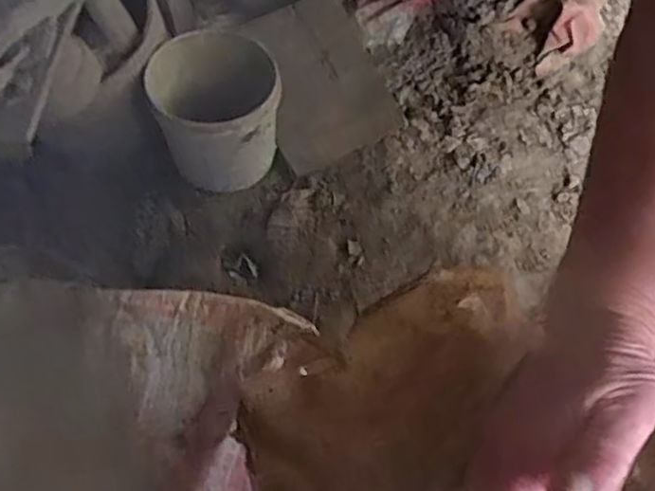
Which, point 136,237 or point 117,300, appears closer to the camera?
point 117,300

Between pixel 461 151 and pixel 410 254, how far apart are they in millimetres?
213

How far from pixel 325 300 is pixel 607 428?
78.1cm

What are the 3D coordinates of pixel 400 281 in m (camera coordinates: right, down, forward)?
(0.112, 0.054, 0.996)

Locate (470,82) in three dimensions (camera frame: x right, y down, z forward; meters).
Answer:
(0.255, -0.289, 1.155)

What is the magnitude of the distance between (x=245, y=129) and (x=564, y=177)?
1.731 feet

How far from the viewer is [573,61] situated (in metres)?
1.136

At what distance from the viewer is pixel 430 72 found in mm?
1195

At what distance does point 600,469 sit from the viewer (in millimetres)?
232

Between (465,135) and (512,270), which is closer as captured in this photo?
(512,270)

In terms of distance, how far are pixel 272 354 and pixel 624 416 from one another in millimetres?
716

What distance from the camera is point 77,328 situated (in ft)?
3.101

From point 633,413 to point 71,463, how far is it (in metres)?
0.782

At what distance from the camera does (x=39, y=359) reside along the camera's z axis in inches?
35.99

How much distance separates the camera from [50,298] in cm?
95.5

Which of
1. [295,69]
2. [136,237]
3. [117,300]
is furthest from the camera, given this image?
[295,69]

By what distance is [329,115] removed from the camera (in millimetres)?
1164

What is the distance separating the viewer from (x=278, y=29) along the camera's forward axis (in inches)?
47.52

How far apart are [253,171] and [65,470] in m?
0.518

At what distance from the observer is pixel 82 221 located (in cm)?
102.8

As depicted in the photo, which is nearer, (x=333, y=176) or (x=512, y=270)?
(x=512, y=270)

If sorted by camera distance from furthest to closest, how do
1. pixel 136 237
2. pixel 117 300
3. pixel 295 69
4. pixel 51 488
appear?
pixel 295 69
pixel 136 237
pixel 117 300
pixel 51 488

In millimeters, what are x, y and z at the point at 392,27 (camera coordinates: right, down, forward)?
(123, -409, 1220)
